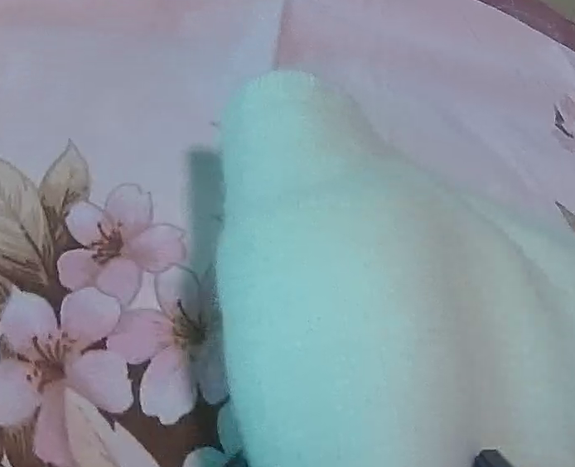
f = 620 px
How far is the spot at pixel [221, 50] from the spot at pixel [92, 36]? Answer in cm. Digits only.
5.8
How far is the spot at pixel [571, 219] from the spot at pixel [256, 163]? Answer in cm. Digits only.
22.2
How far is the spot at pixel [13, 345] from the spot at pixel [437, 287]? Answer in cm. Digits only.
10.8
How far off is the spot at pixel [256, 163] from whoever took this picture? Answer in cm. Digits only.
17.2
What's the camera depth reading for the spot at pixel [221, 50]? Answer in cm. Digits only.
26.2
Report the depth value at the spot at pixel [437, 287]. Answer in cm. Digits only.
14.9
